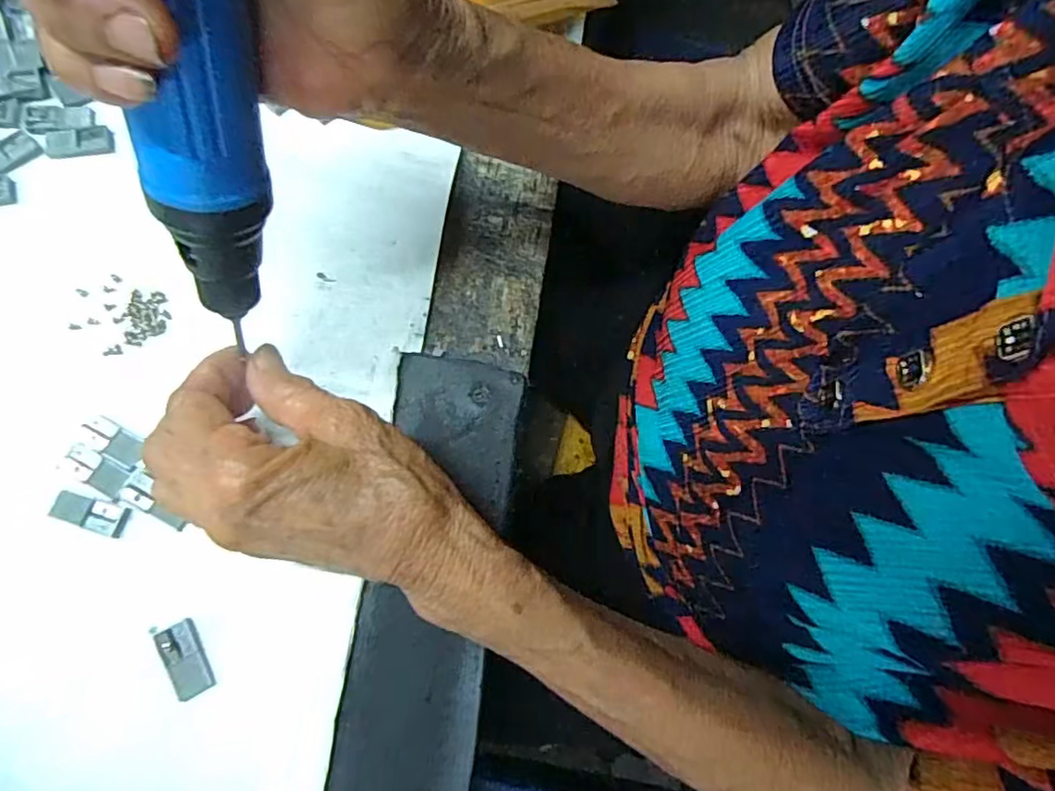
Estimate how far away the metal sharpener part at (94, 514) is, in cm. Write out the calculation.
Edges: (53, 501), (126, 525)
Physical size ~ 3.1 cm
Size in pixels = sqrt((126 - 53)**2 + (525 - 501)**2) = 77 px
Focal length ~ 600 px
Depth = focal length * physical size / size in pixels = 600 * 3.1 / 77 = 24.2 cm
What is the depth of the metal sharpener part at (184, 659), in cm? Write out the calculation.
Edges: (170, 625), (200, 694)
Physical size ~ 2.9 cm
Size in pixels = sqrt((200 - 170)**2 + (694 - 625)**2) = 75 px
Depth = focal length * physical size / size in pixels = 600 * 2.9 / 75 = 23.2 cm
